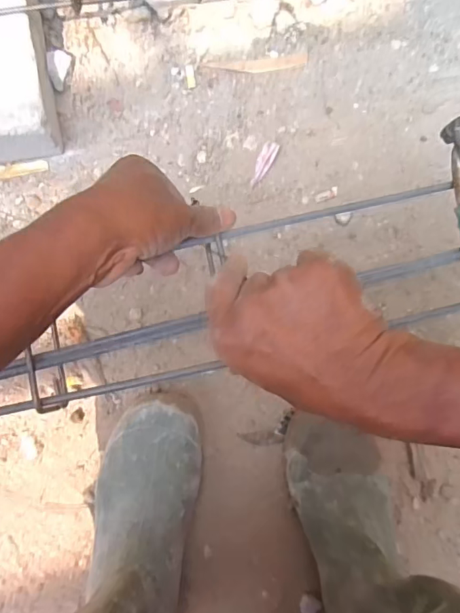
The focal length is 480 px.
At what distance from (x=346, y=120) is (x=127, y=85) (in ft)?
0.849

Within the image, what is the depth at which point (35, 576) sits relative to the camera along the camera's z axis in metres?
0.515

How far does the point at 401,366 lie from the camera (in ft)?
0.824

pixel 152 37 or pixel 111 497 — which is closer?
pixel 111 497

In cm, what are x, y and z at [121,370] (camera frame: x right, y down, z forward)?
(-12.0, 7.1, 53.9)

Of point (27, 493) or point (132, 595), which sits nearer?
point (132, 595)

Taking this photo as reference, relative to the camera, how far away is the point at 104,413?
533 mm

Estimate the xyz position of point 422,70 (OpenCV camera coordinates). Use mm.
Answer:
(232, -284, 582)

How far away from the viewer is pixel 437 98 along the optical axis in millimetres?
579

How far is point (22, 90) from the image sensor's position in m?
0.472

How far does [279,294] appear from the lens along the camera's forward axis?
0.261m

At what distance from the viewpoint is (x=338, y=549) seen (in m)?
0.458

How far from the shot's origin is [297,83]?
1.882 feet

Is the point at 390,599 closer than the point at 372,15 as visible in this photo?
Yes

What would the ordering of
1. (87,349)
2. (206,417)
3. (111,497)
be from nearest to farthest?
(87,349), (111,497), (206,417)

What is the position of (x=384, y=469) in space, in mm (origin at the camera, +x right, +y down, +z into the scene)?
(178, 188, 553)

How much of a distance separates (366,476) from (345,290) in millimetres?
329

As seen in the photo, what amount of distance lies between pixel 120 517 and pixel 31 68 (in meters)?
0.449

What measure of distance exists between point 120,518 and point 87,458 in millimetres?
85

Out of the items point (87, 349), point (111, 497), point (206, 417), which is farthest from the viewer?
point (206, 417)

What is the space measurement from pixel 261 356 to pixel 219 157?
355 mm

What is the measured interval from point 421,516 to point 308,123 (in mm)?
475

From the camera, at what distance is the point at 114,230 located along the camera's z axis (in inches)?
10.91
